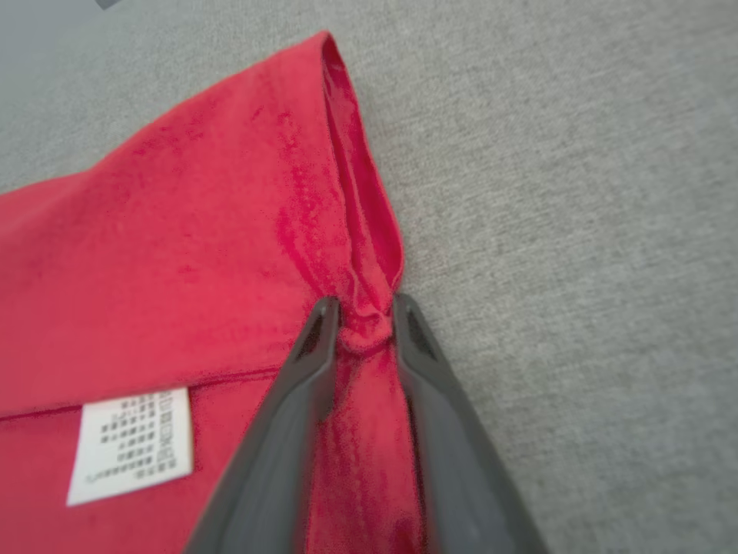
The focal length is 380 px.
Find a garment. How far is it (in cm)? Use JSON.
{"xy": [123, 282], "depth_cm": 11.4}
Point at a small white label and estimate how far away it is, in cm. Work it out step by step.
Location: (137, 428)
Endpoints: (118, 398), (134, 490)
Span in pixels = sqrt((134 - 118)^2 + (490 - 398)^2) = 93 px
Actual span ≈ 2.3 cm
Depth = focal length * actual span / span in pixels = 380 * 2.3 / 93 = 9.4 cm
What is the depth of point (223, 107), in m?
0.114
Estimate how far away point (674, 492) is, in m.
0.068
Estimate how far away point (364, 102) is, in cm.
12.6
